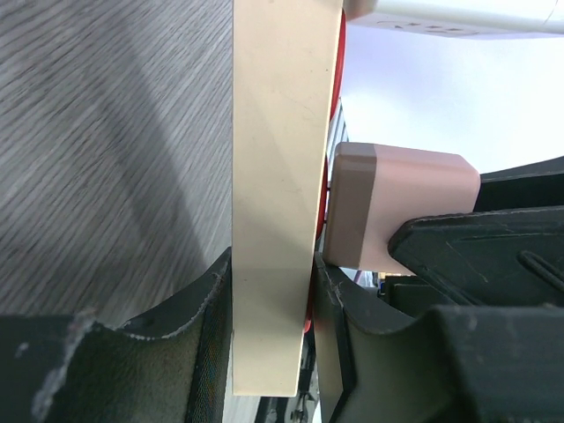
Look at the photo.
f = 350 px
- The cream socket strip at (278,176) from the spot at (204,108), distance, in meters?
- 0.090 m
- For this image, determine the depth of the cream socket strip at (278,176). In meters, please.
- 0.105 m
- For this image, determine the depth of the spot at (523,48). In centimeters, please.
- 37.2 cm
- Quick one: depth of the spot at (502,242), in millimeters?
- 100 mm
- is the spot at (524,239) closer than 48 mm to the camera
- nope
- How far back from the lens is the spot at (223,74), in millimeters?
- 193 mm
